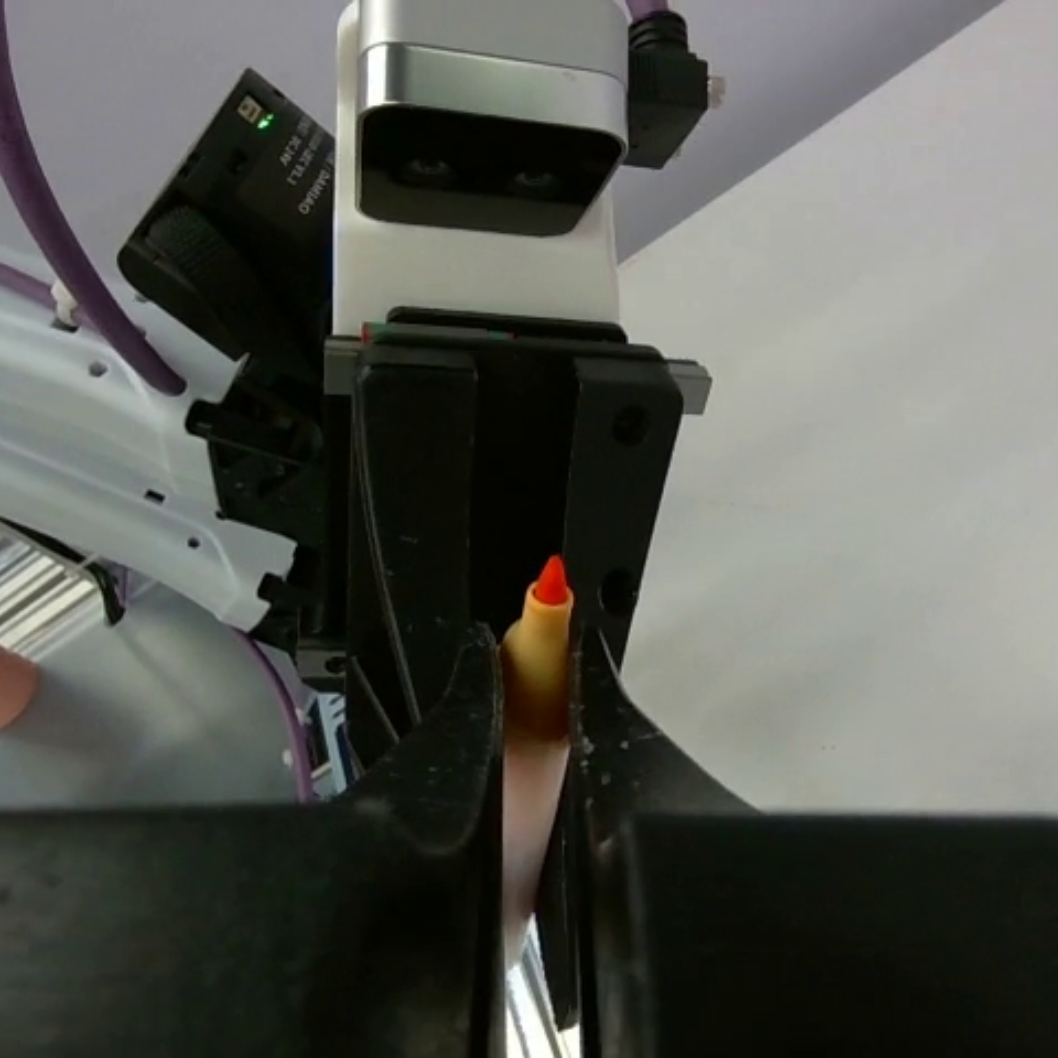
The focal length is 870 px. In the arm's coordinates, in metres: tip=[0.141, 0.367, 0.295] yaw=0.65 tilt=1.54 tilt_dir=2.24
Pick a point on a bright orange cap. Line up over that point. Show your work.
Bright orange cap: pixel (549, 589)
Going straight down, the gripper lands at: (847, 968)
Offset right in the image ≈ 0.010 m (measured in the arm's xy plane; from this camera angle, the point appears left of the landing spot)
Offset up in the image ≈ -0.003 m
Image right, in the arm's axes = (cos(yaw), sin(yaw)) = (cos(0.65), sin(0.65)) = (0.796, 0.605)
Image up, in the arm's axes = (-sin(yaw), cos(yaw)) = (-0.605, 0.796)
Move = offset right × image right + offset up × image up = 0.010 × (0.796, 0.605) + (-0.003) × (-0.605, 0.796) = (0.010, 0.004) m
Target = tip + move = (0.141, 0.367) + (0.010, 0.004) = (0.151, 0.371) m
Length of the move = √(0.010² + 0.004²) = 0.011 m
Lined up before the move (within 0.02 m)? 0.011 < 0.02, so yes
